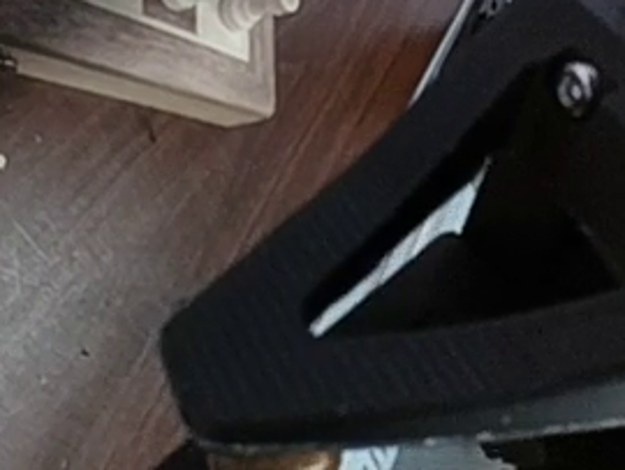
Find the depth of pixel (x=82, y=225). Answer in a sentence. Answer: Its depth is about 279 mm.
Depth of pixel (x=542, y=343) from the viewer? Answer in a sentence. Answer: The camera is 79 mm from pixel (x=542, y=343).
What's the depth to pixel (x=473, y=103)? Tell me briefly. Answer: About 97 mm from the camera.
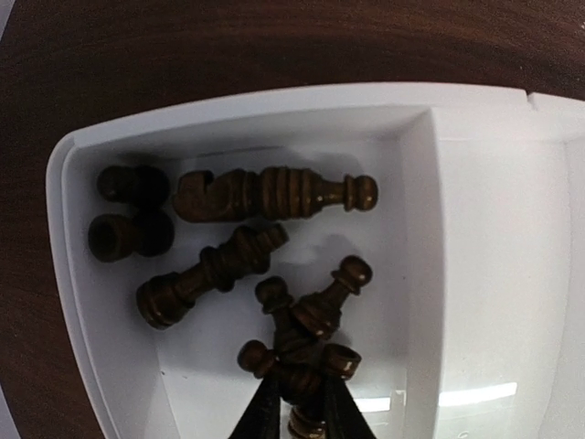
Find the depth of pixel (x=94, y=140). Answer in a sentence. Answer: Its depth is about 67 mm.
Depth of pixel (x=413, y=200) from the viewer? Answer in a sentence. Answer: The camera is 93 mm from pixel (x=413, y=200).
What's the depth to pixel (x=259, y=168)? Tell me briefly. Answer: About 102 mm from the camera.
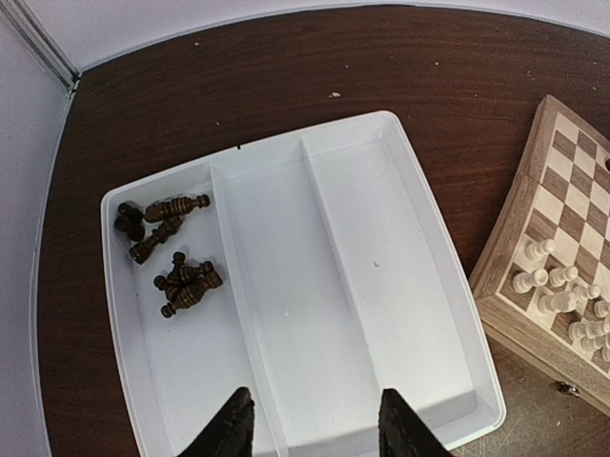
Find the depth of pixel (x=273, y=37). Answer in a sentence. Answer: Its depth is about 353 mm.
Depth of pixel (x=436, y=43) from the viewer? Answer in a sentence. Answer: The camera is 343 mm from pixel (x=436, y=43).
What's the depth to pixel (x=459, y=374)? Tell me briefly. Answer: About 224 mm from the camera.
